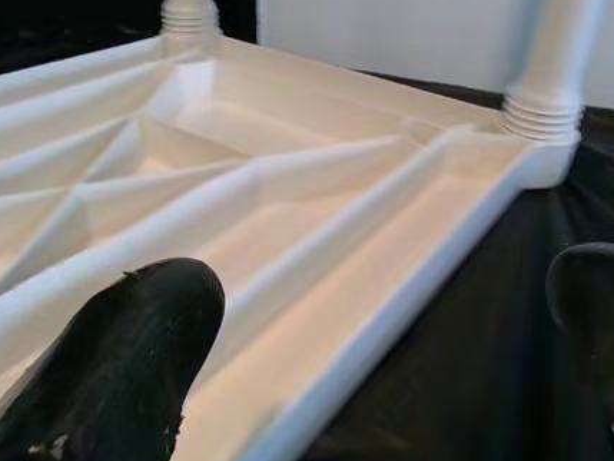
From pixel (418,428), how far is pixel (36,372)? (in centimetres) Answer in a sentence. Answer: Going straight from pixel (418,428) to pixel (36,372) covers 15.1 centimeters.
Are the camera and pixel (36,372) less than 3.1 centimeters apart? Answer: No
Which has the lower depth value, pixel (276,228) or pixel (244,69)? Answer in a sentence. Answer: Measured from the camera, the closer of pixel (276,228) and pixel (244,69) is pixel (276,228).
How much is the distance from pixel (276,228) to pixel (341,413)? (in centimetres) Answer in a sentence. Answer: Between pixel (276,228) and pixel (341,413), the distance is 11.2 centimeters.
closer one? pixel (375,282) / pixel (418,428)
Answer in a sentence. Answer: Measured from the camera, the closer of pixel (375,282) and pixel (418,428) is pixel (418,428).
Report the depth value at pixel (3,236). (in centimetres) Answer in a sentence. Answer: The scene depth at pixel (3,236) is 26.8 centimeters.
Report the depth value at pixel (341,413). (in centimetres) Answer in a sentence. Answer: Judging by eye, pixel (341,413) is 19.7 centimeters from the camera.
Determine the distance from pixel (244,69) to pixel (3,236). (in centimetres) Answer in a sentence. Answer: Going straight from pixel (244,69) to pixel (3,236) covers 22.0 centimeters.
